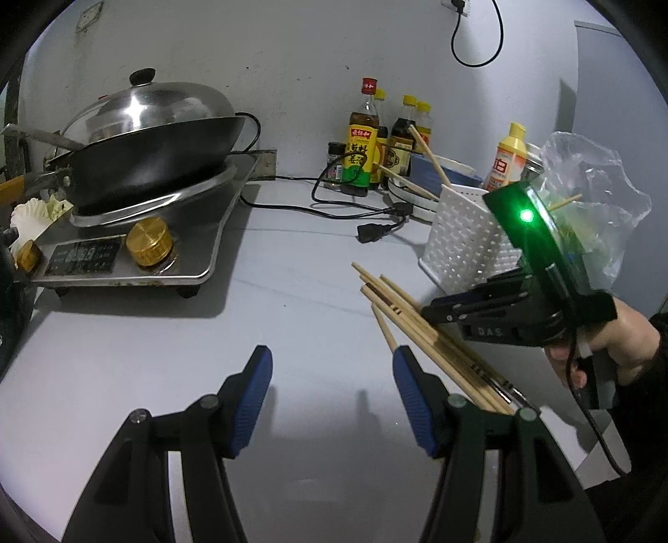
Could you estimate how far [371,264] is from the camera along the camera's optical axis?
32.3 centimetres

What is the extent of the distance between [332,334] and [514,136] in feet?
1.340

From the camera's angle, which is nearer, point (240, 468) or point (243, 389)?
point (243, 389)

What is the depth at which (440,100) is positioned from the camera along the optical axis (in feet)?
1.655

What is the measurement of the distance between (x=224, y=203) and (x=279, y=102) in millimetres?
403

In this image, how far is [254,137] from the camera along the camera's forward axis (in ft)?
1.680

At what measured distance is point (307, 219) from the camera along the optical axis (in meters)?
0.411

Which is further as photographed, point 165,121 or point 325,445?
point 165,121

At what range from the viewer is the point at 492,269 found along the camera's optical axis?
242 millimetres

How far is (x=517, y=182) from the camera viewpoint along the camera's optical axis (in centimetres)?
11.2

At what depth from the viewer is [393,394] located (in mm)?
183

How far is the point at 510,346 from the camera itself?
0.747 feet

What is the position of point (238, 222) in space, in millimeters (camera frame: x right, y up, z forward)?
(-148, 98, 383)

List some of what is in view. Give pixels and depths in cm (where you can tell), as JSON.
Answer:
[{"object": "black power cord", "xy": [372, 232]}, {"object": "lidded wok", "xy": [155, 138], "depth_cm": 17.3}, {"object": "induction cooker", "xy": [138, 247], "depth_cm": 15.4}]

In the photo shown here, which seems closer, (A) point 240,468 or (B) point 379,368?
(A) point 240,468

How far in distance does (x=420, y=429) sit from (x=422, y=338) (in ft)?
0.542

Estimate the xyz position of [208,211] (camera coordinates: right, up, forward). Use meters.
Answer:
(-0.122, 0.073, 0.228)

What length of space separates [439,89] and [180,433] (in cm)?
77.5
